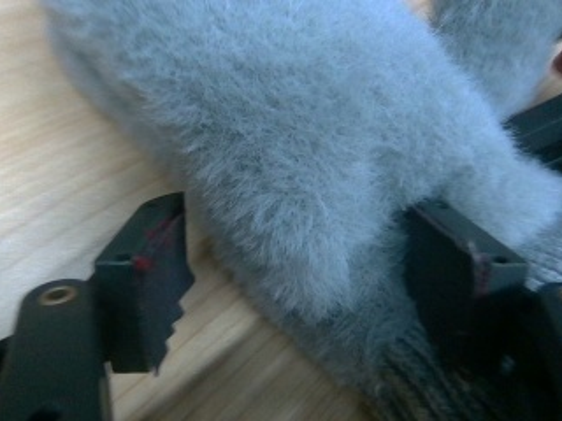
How far does the camera sit from the spot at (229, 81)? Tell me briefly. Answer: The spot at (229, 81) sits 8.3cm from the camera.
How far does the camera sit from the spot at (223, 397)? Tell me briefly. Answer: The spot at (223, 397) sits 9.9cm from the camera.
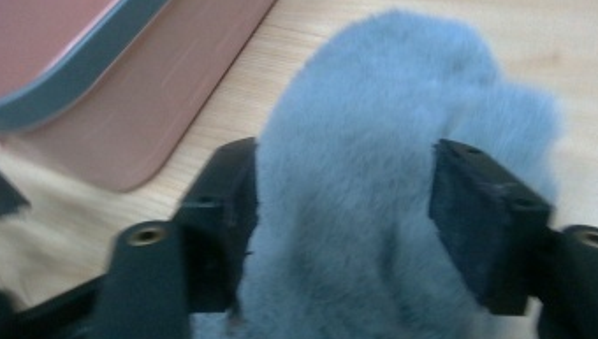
How far does the camera sit from the spot at (354, 306)? Tell me briefly. Answer: The spot at (354, 306) sits 10.0cm from the camera.
How far does the camera sit from the spot at (445, 57)? Tell me briefly. Answer: The spot at (445, 57) sits 14.6cm from the camera.
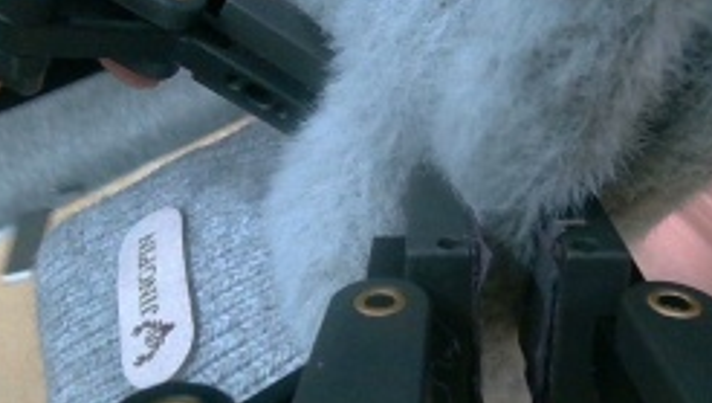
How far does the camera sit from the spot at (507, 276)? Tell me briefly. Answer: The spot at (507, 276) sits 9.0cm from the camera.
How far does the camera sit from the spot at (319, 204)? Tell me briefly. Answer: The spot at (319, 204) sits 10.4cm from the camera.
